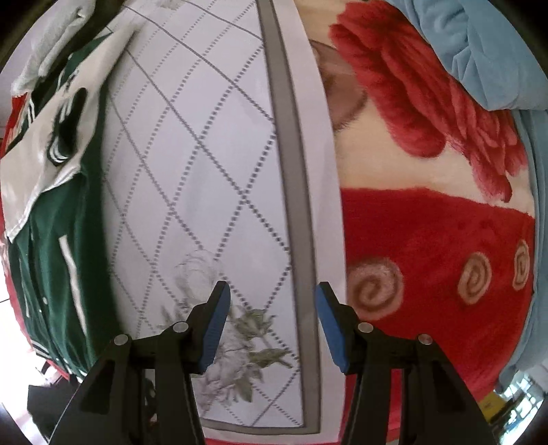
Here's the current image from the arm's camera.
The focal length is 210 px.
Can you tell how far the spot at pixel <112, 312> is from the camera?
A: 20.8 cm B: 9.6 cm
A: 20.8 cm
Quick check: how far is the spot at pixel <245, 79> from the spot at pixel <193, 176>?
A: 11.7 cm B: 17.6 cm
A: 11.7 cm
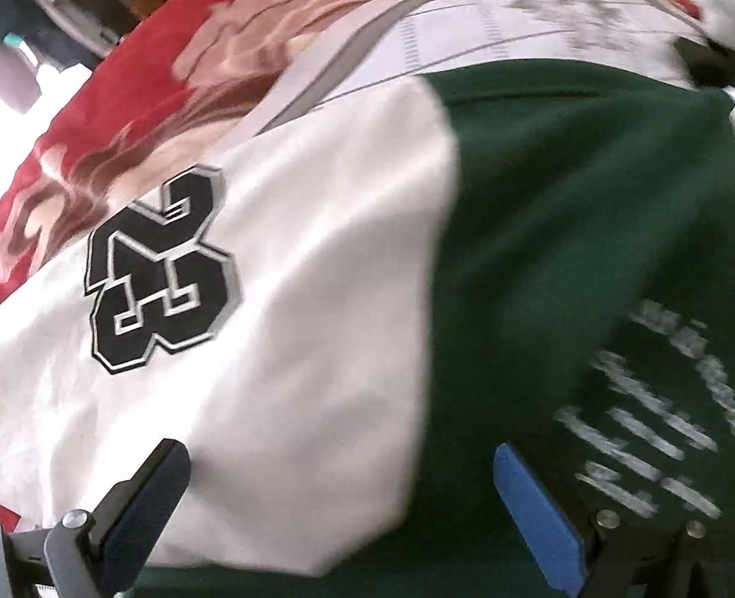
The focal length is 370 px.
Can you tell how far the spot at pixel <519, 371> is from the camera?
A: 12.8 cm B: 6.3 cm
A: 12.8 cm
Quick check: how far is the spot at pixel <569, 328> from the spot at pixel <175, 147>?
A: 13.6 cm B: 25.9 cm
B: 25.9 cm
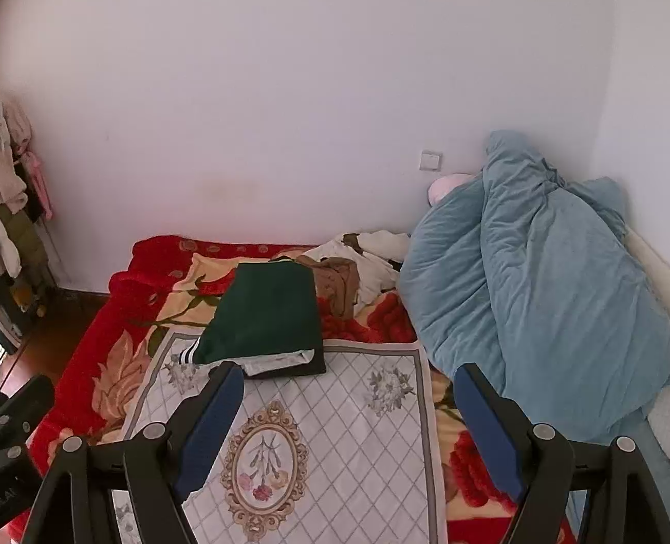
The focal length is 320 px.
Can you tell how far the spot at pixel <287, 445> is from the camera?
A: 118.0 cm B: 74.2 cm
B: 74.2 cm
Quick check: how far is the spot at pixel <407, 391> from the spot at pixel <458, 326>?
A: 45.4 cm B: 81.1 cm C: 25.4 cm D: 14.2 cm
C: 25.4 cm
